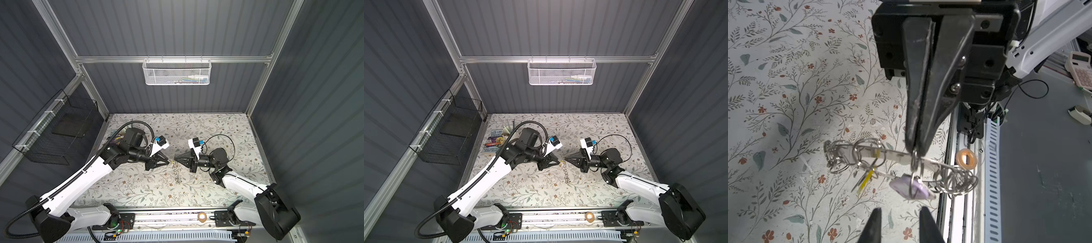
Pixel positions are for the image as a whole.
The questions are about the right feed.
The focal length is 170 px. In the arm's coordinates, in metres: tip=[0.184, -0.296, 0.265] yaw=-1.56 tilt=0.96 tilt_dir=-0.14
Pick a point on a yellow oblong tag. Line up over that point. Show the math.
Yellow oblong tag: pixel (865, 181)
Where the gripper would land: (869, 216)
Offset right in the picture ≈ -0.011 m
Offset up in the picture ≈ 0.056 m
Picture right, in the arm's axes = (cos(yaw), sin(yaw)) = (cos(-1.56), sin(-1.56)) = (0.011, -1.000)
Picture up, in the arm's axes = (-sin(yaw), cos(yaw)) = (1.000, 0.011)
Move = offset right × picture right + offset up × picture up = -0.011 × (0.011, -1.000) + 0.056 × (1.000, 0.011) = (0.056, 0.012) m
Target = tip + move = (0.184, -0.296) + (0.056, 0.012) = (0.240, -0.284) m
Distance to move = √(0.056² + 0.012²) = 0.057 m
Lined up before the move (within 0.02 m)? 0.057 ≥ 0.02, so no
